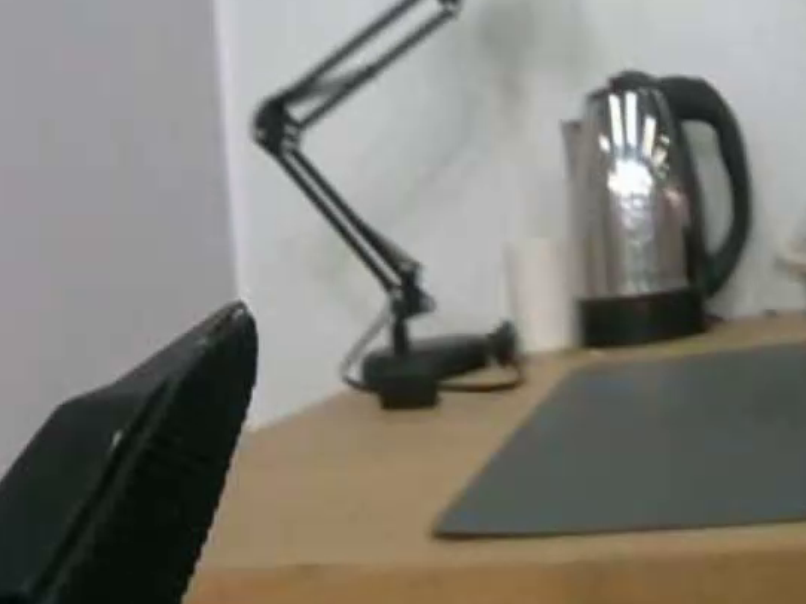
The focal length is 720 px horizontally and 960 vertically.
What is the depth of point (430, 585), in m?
0.25
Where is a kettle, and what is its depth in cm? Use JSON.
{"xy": [652, 272], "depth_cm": 76.2}
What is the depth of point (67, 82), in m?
0.88
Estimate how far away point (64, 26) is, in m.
0.87
